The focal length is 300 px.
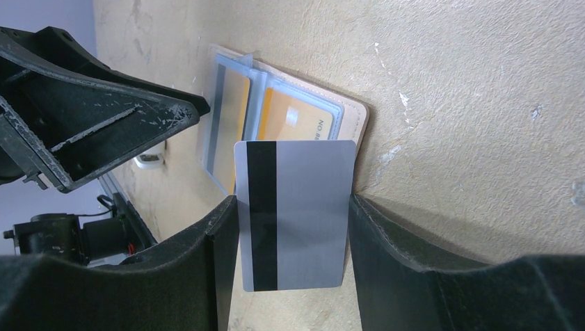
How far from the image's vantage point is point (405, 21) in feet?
0.398

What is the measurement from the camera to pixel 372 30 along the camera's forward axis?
133 mm

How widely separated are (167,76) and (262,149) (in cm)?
24.4

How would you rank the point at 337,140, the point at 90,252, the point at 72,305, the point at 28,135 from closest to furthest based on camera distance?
the point at 72,305
the point at 337,140
the point at 28,135
the point at 90,252

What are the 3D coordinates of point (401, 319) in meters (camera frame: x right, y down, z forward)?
(0.026, 0.037, 0.071)

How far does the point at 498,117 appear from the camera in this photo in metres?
0.100

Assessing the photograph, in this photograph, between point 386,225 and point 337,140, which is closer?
point 386,225

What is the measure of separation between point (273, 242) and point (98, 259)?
447 millimetres

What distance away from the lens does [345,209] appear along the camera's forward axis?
143 mm

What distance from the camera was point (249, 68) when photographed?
0.206m

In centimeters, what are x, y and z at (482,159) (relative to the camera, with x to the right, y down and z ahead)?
(6.7, -0.2, 10.5)

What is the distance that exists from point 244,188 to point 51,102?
4.92 inches

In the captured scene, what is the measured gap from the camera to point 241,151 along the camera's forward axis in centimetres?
13.0

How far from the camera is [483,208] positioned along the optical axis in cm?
10.6

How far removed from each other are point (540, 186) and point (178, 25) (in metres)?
0.306

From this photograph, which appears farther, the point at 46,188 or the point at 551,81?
the point at 46,188

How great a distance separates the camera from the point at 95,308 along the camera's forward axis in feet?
0.150

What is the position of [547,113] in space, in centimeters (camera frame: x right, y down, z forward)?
(7.8, -1.6, 9.0)

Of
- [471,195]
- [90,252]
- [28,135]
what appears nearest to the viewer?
[471,195]

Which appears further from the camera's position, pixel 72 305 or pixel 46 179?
pixel 46 179

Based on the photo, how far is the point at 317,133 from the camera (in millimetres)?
162

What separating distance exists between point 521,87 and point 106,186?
0.727 meters

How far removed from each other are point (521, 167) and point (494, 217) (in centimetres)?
1.9
